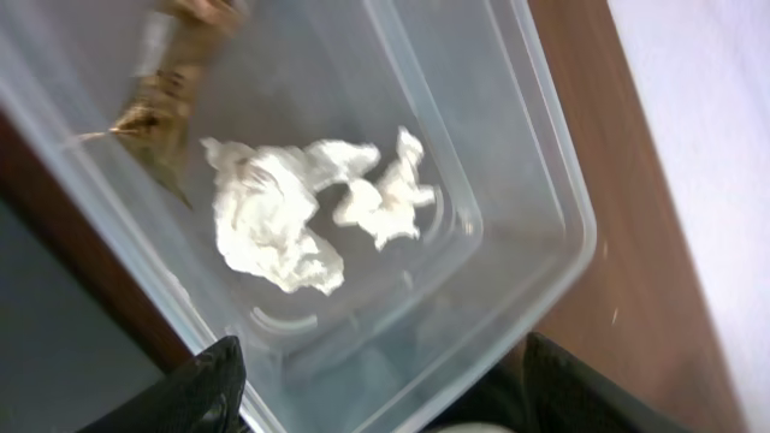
For someone facing the lens head-on, which arm, left or right, could reach the tub at [528, 181] without crossing their body?
Answer:
Left.
After a 90-degree clockwise rotation of the image, is the blurred brown scrap at [163, 102] positioned above or below the tissue at [289, 211]?
Answer:
Above.
Horizontally in the camera view, the space between the blurred brown scrap at [163, 102] and the tissue at [289, 211] lies on which side of the blurred brown scrap at [163, 102], right or left?
Answer:
Right.
Rejecting the object shown higher in the frame, which of the tissue at [289, 211] or the blurred brown scrap at [163, 102] would be chosen?
Answer:
The tissue.
From the viewpoint of someone looking out from the camera, is the tub at [528, 181] on their right or left?
Answer:
Right.
